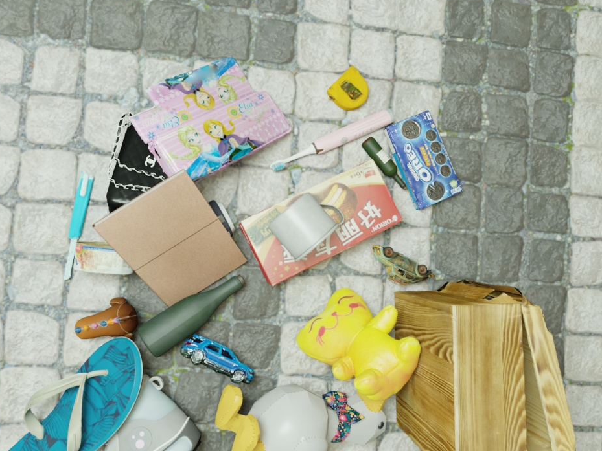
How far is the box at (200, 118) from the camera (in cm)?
89.0
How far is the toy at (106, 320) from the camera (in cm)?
86.8
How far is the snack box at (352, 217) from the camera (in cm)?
94.7
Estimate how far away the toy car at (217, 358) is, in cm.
91.3
